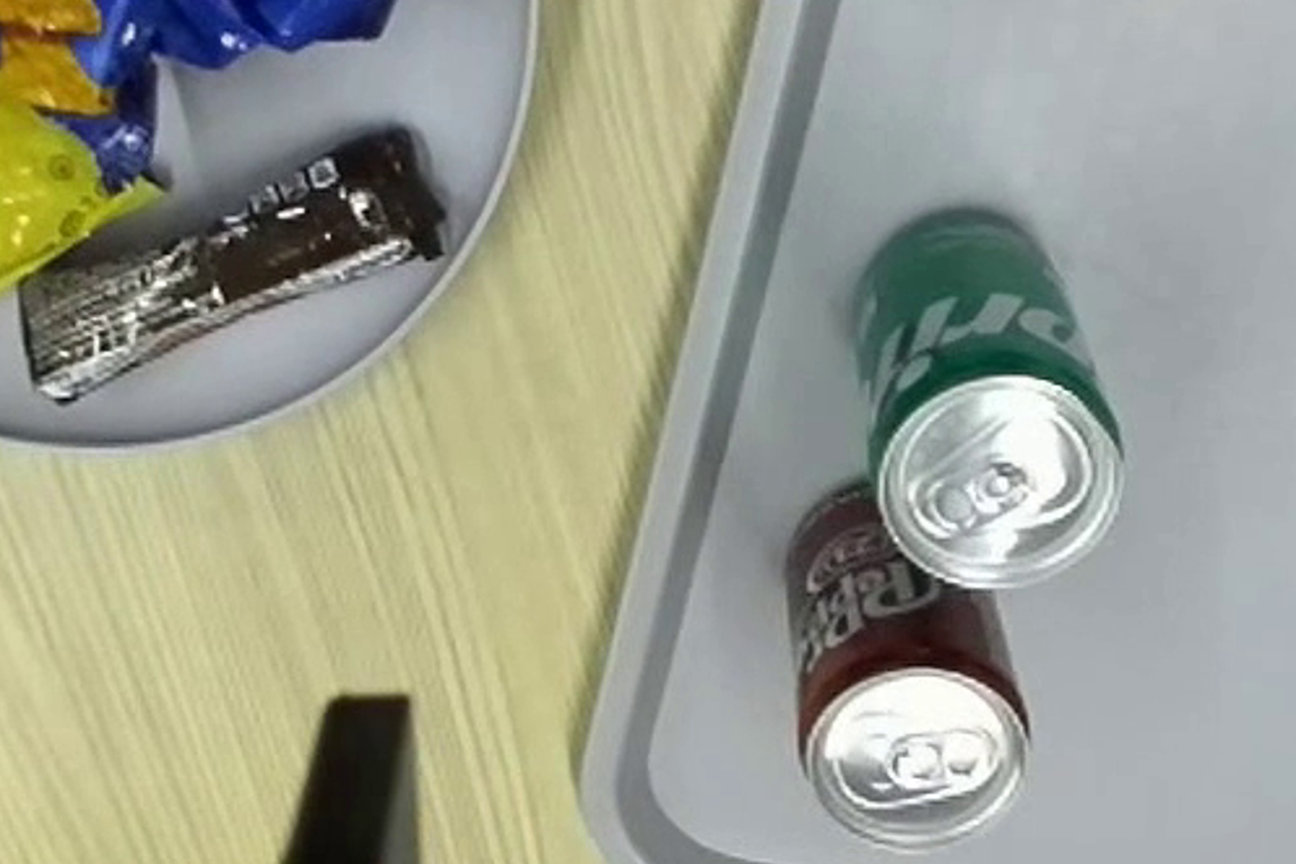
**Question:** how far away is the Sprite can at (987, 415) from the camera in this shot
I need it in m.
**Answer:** 0.420 m

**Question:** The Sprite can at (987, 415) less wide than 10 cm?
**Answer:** yes

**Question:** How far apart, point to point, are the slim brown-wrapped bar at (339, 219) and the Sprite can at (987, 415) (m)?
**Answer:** 0.189 m

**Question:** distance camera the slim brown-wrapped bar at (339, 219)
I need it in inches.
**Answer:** 20.2 in

